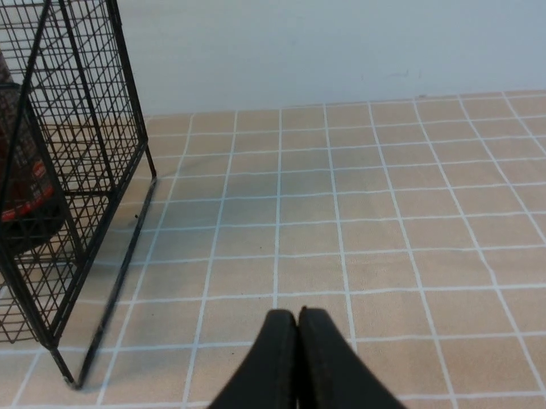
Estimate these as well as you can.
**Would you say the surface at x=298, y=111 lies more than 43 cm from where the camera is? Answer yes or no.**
yes

